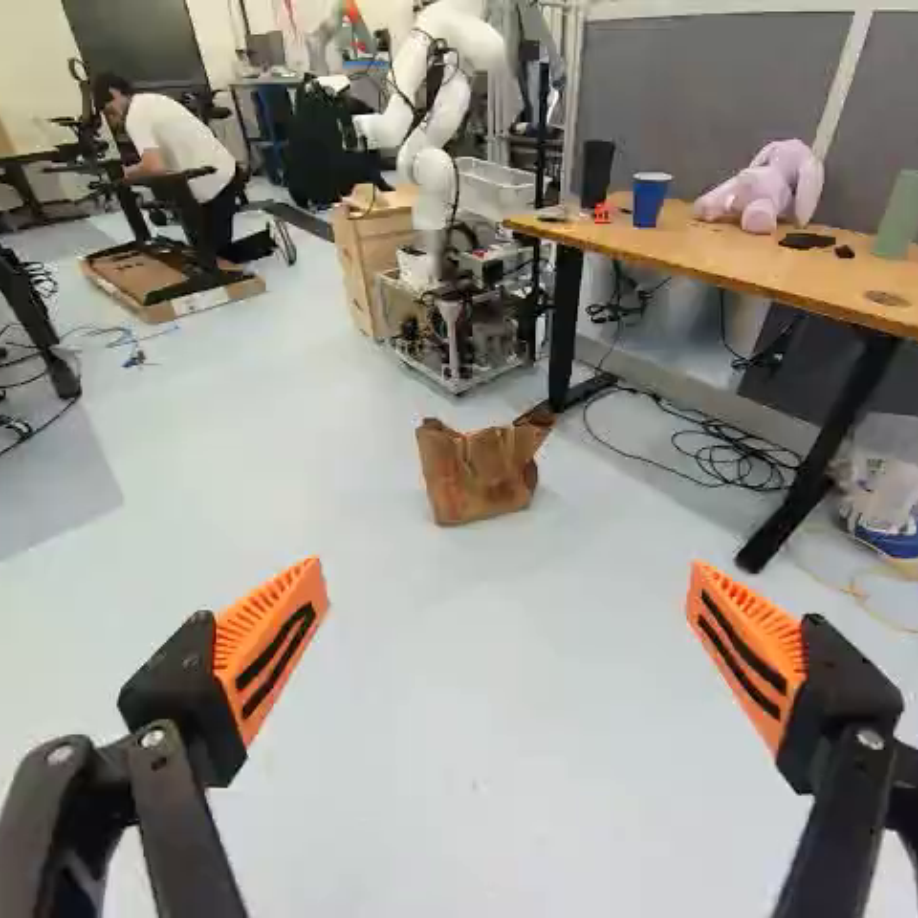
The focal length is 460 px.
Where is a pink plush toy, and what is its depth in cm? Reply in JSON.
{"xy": [769, 188], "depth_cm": 113.7}
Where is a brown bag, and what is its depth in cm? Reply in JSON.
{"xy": [479, 473], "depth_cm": 124.7}
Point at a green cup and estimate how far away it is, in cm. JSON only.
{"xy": [907, 211], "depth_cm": 95.0}
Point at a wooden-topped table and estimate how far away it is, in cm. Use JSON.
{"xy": [737, 262], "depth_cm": 97.5}
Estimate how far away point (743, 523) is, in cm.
133.8
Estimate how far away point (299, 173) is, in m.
4.313
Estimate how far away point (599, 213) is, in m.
1.253
